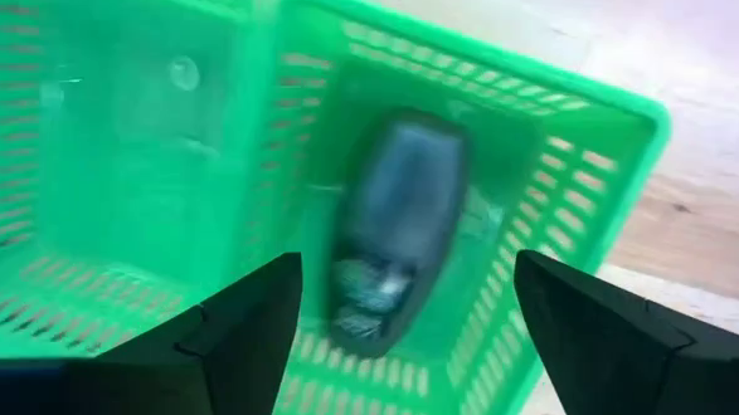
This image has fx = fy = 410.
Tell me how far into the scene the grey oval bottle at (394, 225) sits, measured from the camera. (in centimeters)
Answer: The depth is 14.2 cm.
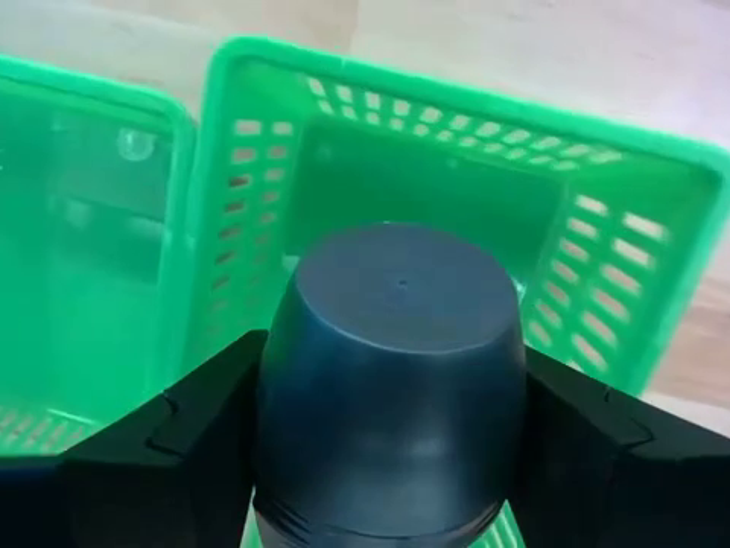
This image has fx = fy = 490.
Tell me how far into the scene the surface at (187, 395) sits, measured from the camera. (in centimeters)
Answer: The depth is 7.1 cm.
